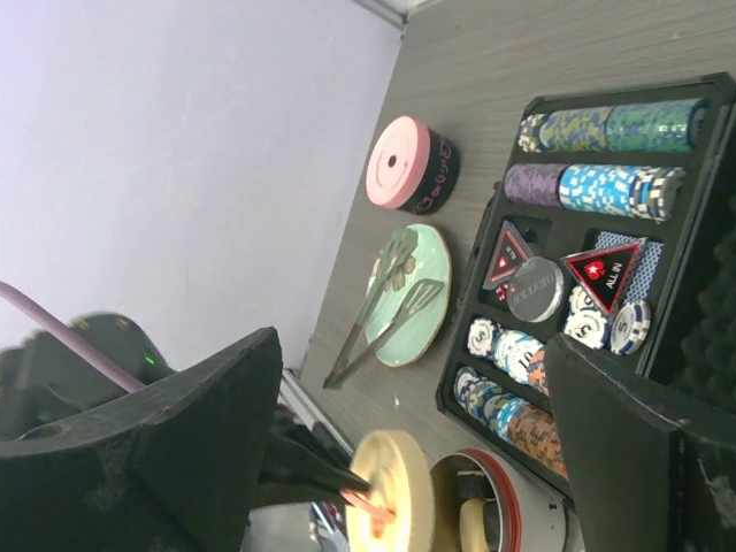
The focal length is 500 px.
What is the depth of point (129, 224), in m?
0.807
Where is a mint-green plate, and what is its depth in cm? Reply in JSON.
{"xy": [408, 344], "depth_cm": 64.0}
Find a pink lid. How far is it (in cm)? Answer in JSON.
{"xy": [401, 148], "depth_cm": 65.6}
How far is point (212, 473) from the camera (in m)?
0.099
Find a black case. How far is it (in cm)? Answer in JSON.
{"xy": [561, 230], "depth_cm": 43.3}
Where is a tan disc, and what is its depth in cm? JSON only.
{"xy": [389, 462], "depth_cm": 39.8}
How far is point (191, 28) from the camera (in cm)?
78.8
